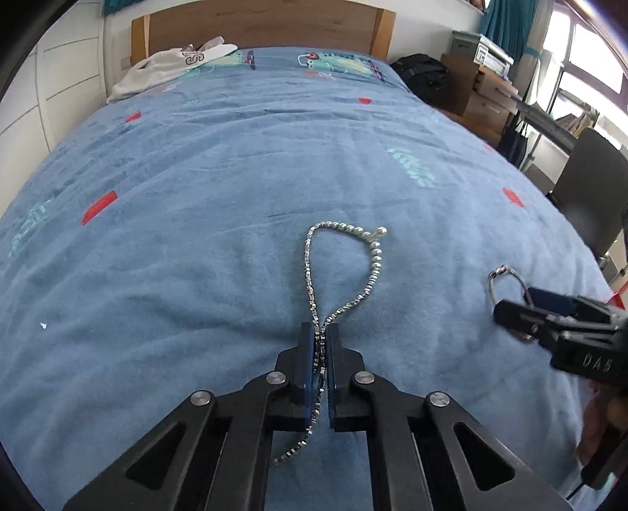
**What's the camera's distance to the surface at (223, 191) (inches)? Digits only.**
7.1

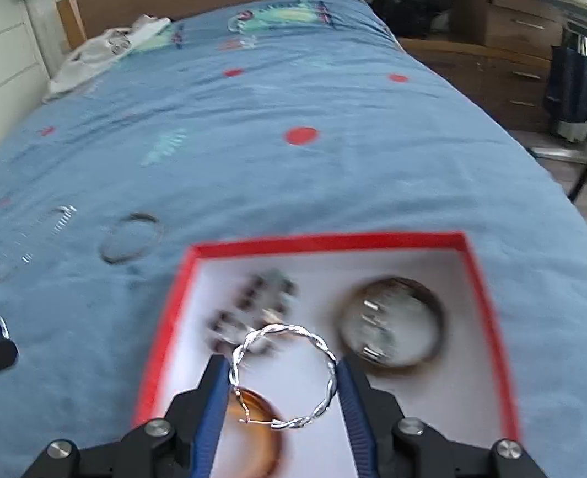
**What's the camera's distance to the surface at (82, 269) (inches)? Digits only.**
11.6

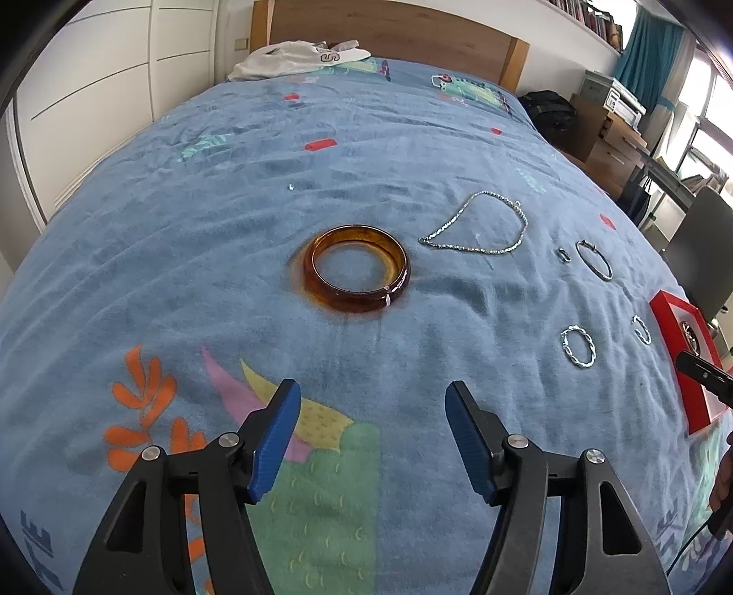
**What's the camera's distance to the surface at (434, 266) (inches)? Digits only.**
8.3

